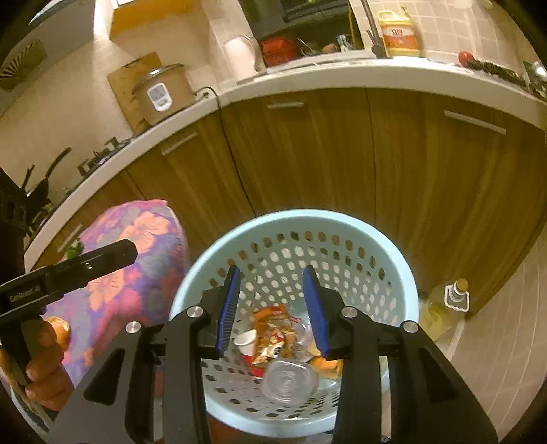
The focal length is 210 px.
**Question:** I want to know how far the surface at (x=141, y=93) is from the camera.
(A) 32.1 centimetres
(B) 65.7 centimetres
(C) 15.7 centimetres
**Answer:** B

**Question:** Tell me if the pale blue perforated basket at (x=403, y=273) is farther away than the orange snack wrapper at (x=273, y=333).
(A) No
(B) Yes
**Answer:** A

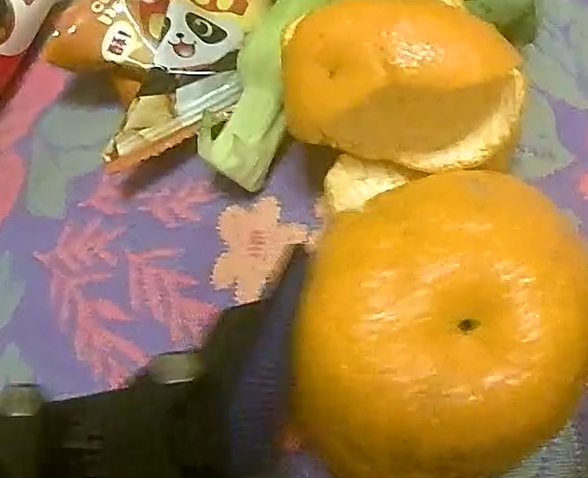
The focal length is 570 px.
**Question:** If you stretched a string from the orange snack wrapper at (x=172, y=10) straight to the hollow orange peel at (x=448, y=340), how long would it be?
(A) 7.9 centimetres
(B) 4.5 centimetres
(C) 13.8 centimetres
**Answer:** C

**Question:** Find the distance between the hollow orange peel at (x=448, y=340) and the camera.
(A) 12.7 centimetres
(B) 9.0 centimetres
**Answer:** B

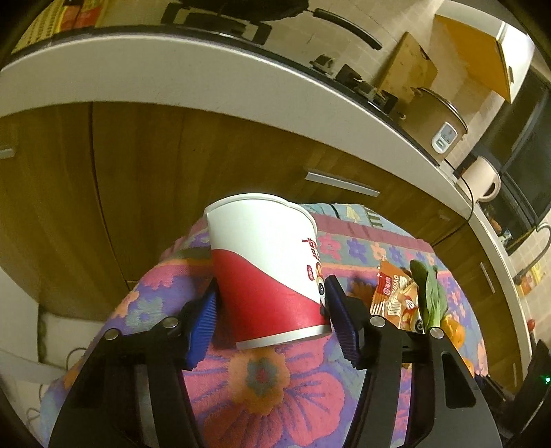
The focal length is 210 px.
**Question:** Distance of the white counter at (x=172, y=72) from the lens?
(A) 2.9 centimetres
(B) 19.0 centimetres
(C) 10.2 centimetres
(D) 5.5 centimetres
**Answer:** C

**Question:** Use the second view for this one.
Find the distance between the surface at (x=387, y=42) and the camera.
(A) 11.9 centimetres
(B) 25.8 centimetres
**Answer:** A

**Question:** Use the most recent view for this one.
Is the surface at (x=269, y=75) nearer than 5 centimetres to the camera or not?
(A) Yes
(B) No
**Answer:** B

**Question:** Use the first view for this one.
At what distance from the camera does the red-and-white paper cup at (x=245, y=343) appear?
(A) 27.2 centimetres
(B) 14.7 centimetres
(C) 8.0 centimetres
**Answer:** A

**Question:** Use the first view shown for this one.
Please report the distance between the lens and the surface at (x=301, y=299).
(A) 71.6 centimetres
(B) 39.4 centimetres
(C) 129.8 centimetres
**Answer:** B

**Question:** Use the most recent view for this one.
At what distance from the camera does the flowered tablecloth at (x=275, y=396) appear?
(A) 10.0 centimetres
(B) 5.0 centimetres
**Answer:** A

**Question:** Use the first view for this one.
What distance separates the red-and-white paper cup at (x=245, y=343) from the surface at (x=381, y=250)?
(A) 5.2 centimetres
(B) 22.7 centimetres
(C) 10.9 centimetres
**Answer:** B

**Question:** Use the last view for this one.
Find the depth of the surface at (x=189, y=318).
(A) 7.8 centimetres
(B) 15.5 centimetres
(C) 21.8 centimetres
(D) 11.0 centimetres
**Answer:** A

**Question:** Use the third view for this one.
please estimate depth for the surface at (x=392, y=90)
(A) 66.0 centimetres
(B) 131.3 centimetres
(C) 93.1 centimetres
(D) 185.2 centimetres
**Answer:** A

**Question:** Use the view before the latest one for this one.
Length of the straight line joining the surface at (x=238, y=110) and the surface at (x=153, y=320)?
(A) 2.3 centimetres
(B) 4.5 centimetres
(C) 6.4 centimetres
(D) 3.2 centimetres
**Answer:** C

